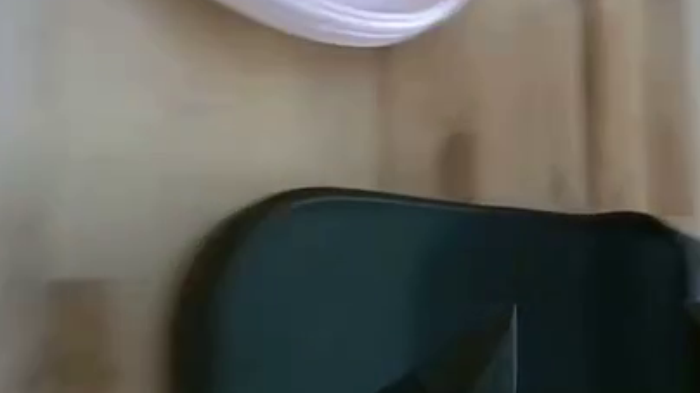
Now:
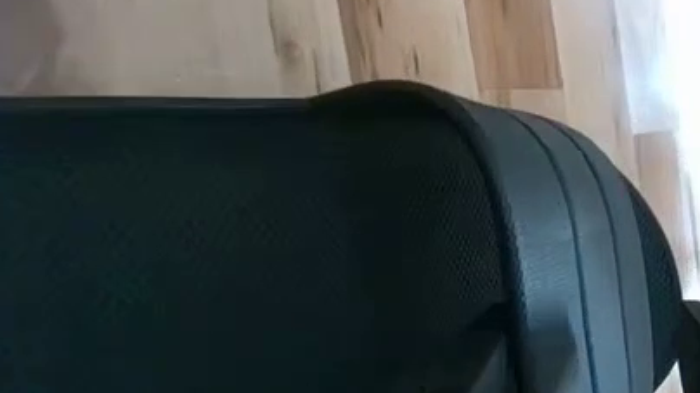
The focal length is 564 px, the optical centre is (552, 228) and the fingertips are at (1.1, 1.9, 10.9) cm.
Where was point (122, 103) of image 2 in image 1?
[494, 212]
